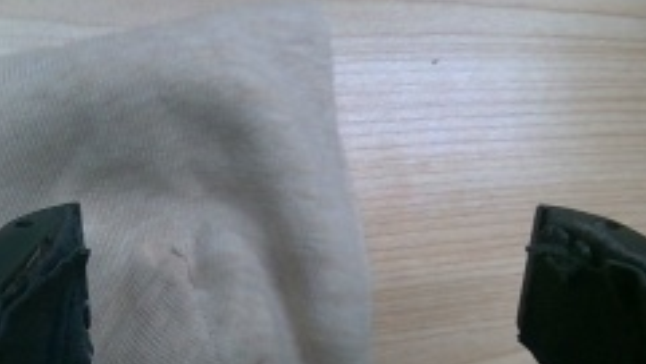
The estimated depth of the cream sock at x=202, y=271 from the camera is 13.2 centimetres.
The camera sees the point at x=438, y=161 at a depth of 15.6 centimetres.
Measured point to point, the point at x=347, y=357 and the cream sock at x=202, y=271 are 4.2 centimetres apart.
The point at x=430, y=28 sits 15.9 centimetres from the camera.
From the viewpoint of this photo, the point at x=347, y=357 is 14.3 centimetres away.
